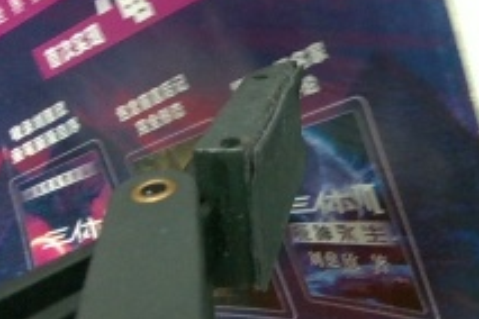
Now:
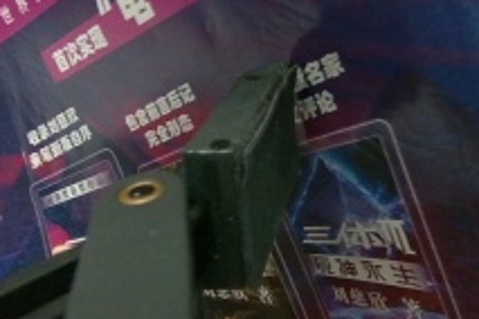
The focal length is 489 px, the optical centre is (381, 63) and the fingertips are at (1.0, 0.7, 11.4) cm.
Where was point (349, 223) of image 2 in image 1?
[326, 192]
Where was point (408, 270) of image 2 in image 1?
[377, 229]
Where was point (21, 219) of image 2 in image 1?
out of view
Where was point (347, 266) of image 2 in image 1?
[323, 231]
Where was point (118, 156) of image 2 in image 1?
[106, 146]
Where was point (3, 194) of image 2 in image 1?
out of view
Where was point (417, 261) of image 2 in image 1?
[385, 219]
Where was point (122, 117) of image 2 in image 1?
[113, 109]
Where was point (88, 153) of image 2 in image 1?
[75, 145]
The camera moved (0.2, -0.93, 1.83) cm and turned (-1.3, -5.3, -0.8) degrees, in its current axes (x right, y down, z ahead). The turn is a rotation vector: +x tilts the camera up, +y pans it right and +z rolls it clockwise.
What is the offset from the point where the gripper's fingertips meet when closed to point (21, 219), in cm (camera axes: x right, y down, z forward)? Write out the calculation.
In image 1: out of view, so can't triangulate
Depth by eye ≈ 17.5 cm
Right of the camera = (x - centre x) · depth / focal length = (21 - 381) · 17.5 / 489 = -12.9 cm
Down from the camera = (y - centre y) · depth / focal length = (219 - 63) · 17.5 / 489 = 5.6 cm
Offset = (right, down, depth) - fingertips = (-12.9, 5.6, 17.5) - (1.0, 0.7, 11.4) = (-13.9, 4.9, 6.1) cm
Would the fingertips close on that exact spot? no
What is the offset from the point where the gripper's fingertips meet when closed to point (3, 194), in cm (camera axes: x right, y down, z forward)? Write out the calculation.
In image 1: out of view, so can't triangulate
Depth by eye ≈ 17.5 cm
Right of the camera ≈ -13.7 cm
Down from the camera ≈ 4.7 cm
Offset = (right, down, depth) - fingertips = (-13.7, 4.7, 17.5) - (1.0, 0.7, 11.4) = (-14.7, 4.0, 6.1) cm
Would the fingertips close on that exact spot? no
